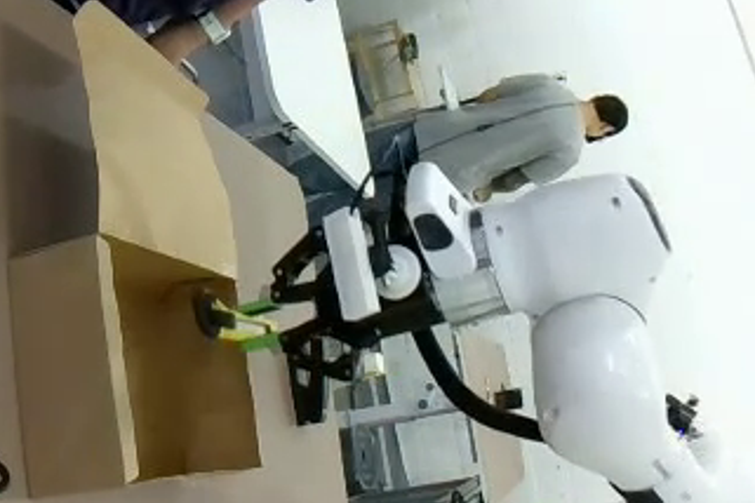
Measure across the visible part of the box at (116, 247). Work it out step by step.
Actual size ≈ 41.2 cm
Edges: (87, 6), (145, 480)
Size in the image = sqrt((145 - 87)^2 + (480 - 6)^2) = 478 px
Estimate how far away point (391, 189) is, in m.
0.626
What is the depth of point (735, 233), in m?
3.800
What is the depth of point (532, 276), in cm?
60.8
